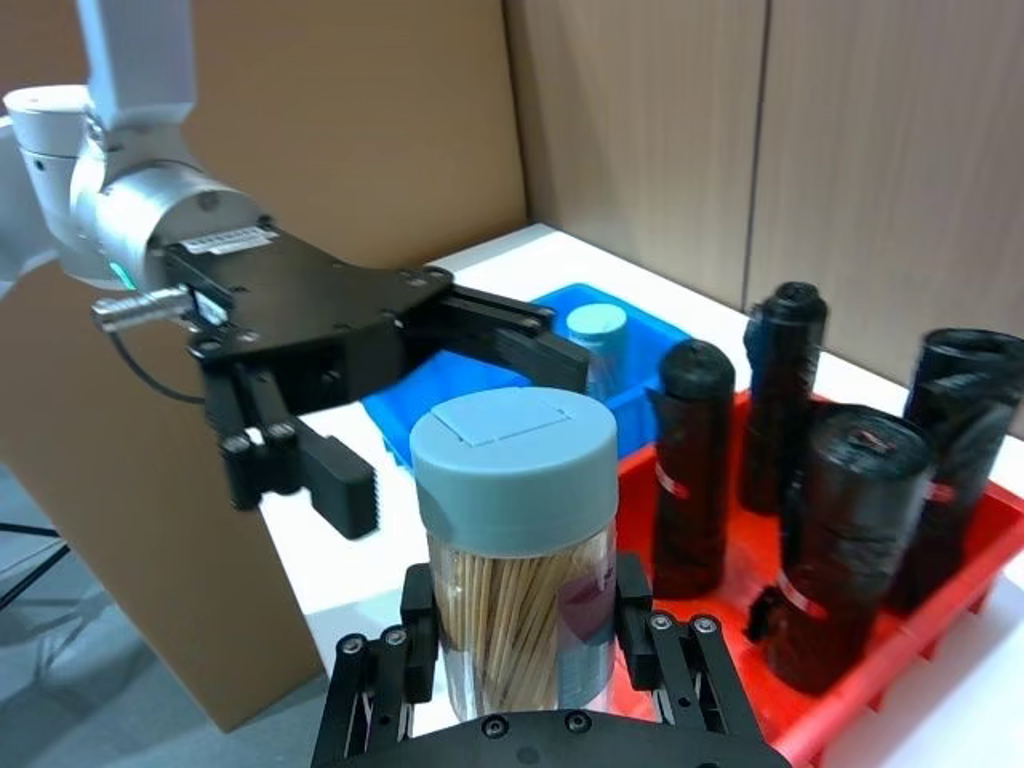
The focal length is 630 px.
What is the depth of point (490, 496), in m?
0.126
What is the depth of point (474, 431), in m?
0.138
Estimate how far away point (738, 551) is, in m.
0.411
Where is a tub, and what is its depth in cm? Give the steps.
Pixel: (516, 560)
Endpoints: (429, 561), (615, 539)
Size in pixels = √((615 - 429)² + (561 - 539)²) = 187 px
Real size ≈ 4.2 cm
Depth = focal length × real size / size in pixels = 630 × 4.2 / 187 = 14.1 cm
